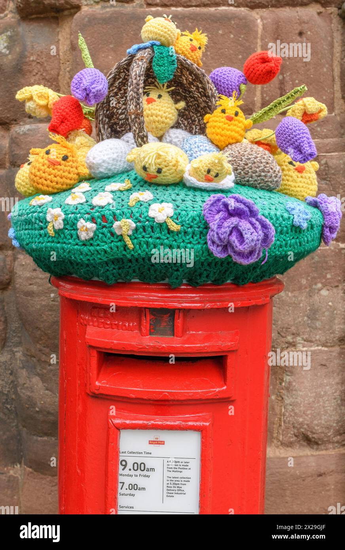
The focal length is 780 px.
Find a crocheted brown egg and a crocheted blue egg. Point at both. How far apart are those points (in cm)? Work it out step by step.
Crocheted brown egg: at (253, 166), depth ~ 142.9 cm
Crocheted blue egg: at (197, 146), depth ~ 145.7 cm
Offset in the image plane ~ 10.9 cm
Depth offset = 145.7 - 142.9 = 2.8 cm
Total distance = sqrt(offset in the image plane**2 + depth offset**2) = sqrt(10.9**2 + 2.8**2) = 11.3 cm
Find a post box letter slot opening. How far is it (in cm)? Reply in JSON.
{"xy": [160, 376], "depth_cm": 144.9}
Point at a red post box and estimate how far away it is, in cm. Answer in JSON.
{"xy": [164, 397], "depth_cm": 142.2}
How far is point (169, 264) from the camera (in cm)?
134.8
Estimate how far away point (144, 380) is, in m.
1.441
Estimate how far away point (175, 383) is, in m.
1.436
